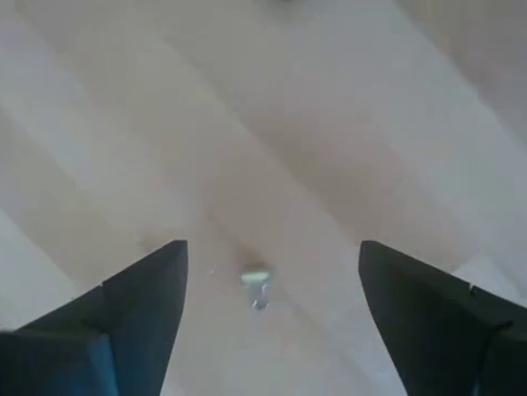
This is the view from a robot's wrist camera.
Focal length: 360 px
From the hand camera, give the tiny metal clip at (256, 285)'s vertical offset from the gripper centerline.
(A) 6.1 centimeters down
(B) 6.1 centimeters up
Answer: A
Relative to my fingertips, how far to the side is the tiny metal clip at (256, 285)?
Answer: 0.6 centimeters left
how far forward must the claw go to be level with the tiny metal clip at (256, 285)
(A) 3.7 centimeters
(B) 7.5 centimeters
Answer: B
